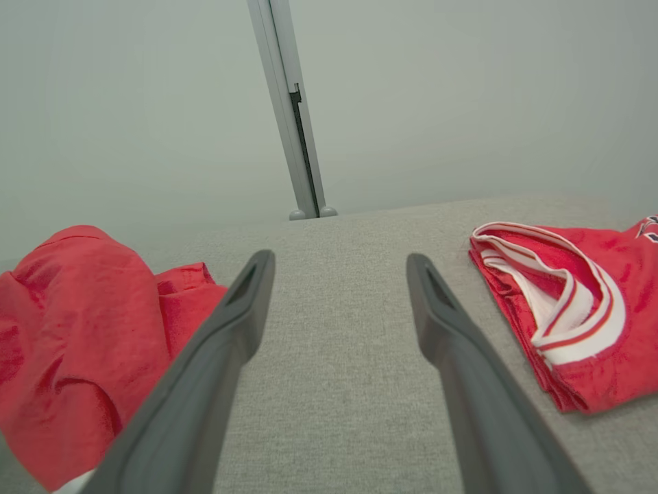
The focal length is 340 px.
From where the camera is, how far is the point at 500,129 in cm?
62.1

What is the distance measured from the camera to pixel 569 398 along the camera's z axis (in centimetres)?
18.3

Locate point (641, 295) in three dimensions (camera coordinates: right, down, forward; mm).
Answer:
(215, 33, 216)

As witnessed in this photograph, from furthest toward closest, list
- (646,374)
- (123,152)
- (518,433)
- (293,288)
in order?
(123,152) > (293,288) > (646,374) > (518,433)

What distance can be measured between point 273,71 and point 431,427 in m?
0.62

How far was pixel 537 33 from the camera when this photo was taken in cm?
53.3

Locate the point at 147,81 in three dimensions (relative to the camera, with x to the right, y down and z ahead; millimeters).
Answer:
(-349, -317, 647)

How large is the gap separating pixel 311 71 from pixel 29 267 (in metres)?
0.53

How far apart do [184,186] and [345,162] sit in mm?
362

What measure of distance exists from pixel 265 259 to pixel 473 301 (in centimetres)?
21.7

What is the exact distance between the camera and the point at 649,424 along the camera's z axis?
17.0 centimetres

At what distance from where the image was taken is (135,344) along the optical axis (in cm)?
19.9

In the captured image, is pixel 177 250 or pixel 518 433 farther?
pixel 177 250

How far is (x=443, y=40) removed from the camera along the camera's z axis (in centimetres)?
55.6

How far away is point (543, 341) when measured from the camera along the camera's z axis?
0.632 ft

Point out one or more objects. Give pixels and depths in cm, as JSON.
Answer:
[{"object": "garment", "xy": [59, 329], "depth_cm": 18.9}, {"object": "jersey", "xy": [627, 309], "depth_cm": 20.8}]

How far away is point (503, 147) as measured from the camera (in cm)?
63.8

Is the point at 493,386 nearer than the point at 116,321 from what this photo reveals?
Yes
